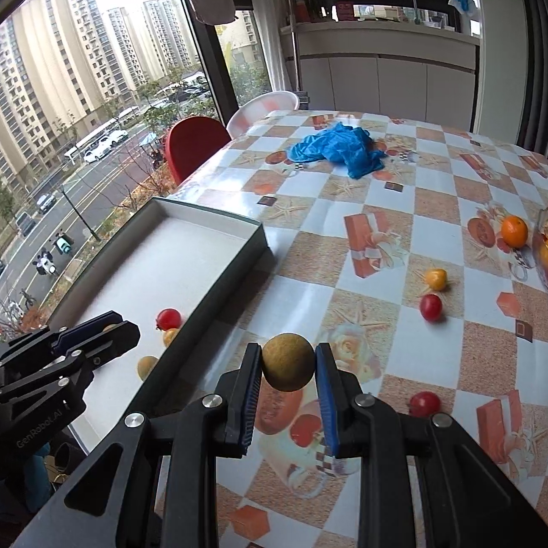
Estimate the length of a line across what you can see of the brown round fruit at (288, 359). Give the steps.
Actual size ≈ 2.7 cm
Endpoints: (288, 332), (288, 392)
Size in the image = 392 - 332 = 60 px
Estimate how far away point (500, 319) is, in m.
0.185
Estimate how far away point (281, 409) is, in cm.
18.6
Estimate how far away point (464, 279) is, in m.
0.219
